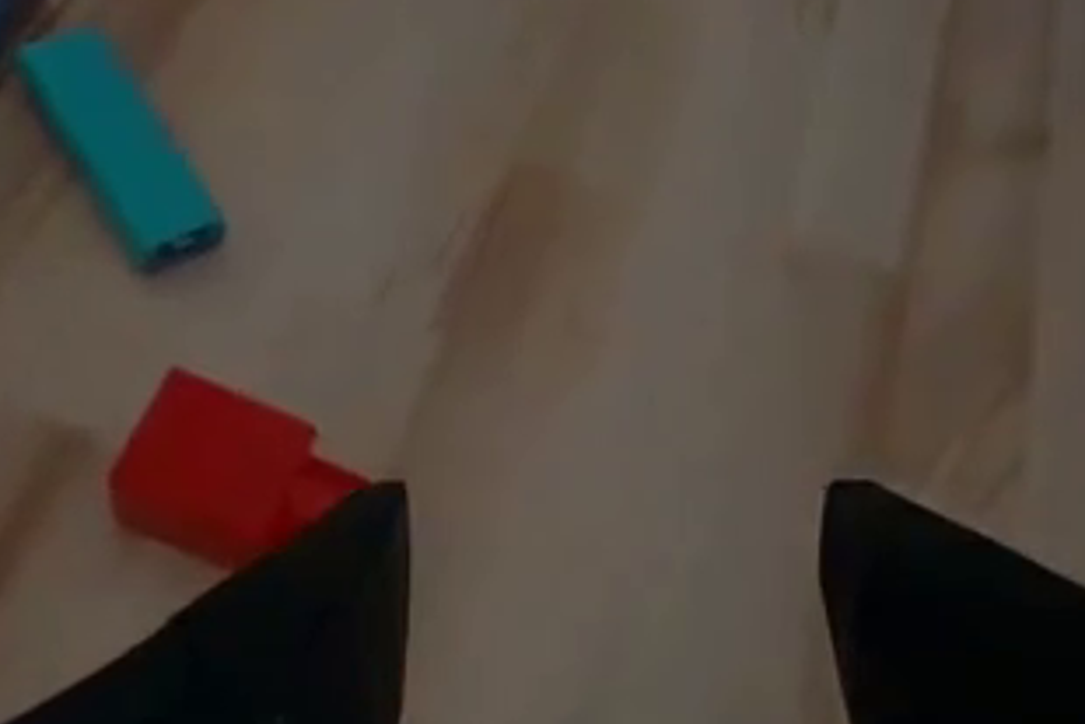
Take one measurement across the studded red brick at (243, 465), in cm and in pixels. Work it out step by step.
Real span ≈ 4.0 cm
Endpoints: (203, 561), (268, 406)
Span in the image = √((268 − 203)² + (561 − 406)²) = 168 px
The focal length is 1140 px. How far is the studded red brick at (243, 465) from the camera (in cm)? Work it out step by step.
Distance from the camera = focal length × real span / span in the image = 1140 × 4.0 / 168 = 27.1 cm
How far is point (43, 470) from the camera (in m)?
0.281
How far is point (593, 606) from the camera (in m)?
0.302
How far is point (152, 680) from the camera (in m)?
0.067
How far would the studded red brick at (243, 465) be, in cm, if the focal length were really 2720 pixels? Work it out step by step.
Distance from the camera = focal length × real span / span in the image = 2720 × 4.0 / 168 = 64.8 cm
